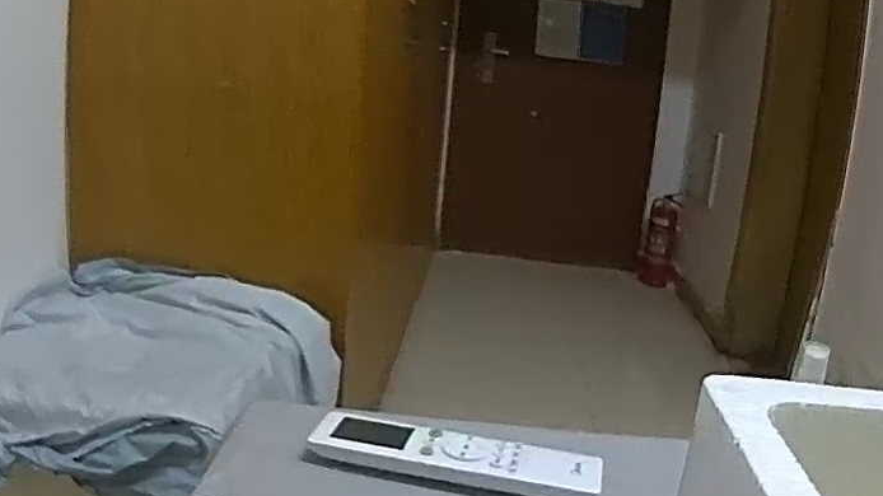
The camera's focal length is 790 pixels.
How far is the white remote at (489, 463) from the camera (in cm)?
52.0
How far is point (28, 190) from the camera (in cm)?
130.5
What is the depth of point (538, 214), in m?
3.960
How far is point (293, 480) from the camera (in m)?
0.492
